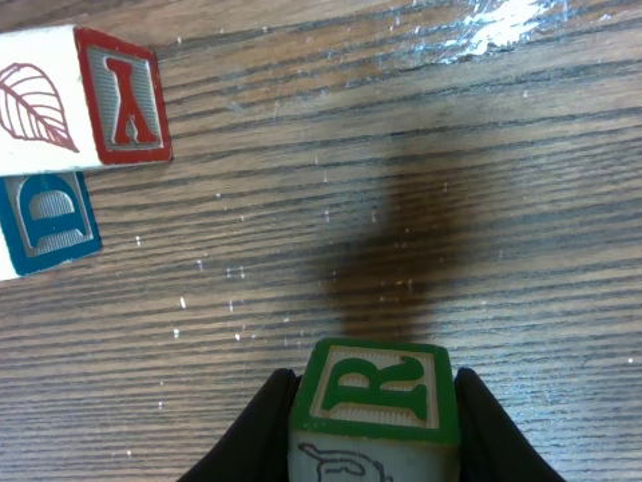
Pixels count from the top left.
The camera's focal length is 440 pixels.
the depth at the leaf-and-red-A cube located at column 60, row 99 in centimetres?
9.8 cm
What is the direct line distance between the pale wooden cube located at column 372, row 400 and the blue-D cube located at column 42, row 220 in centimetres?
9.8 cm
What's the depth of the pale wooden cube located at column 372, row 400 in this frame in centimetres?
7.9 cm
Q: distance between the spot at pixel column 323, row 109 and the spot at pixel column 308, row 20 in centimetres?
2.2 cm
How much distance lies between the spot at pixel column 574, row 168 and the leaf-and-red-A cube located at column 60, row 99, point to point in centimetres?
11.9 cm
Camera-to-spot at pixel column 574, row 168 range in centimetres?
10.3 cm
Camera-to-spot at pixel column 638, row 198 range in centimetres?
10.0 cm
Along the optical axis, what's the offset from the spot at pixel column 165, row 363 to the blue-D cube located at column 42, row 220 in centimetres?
-2.3 cm
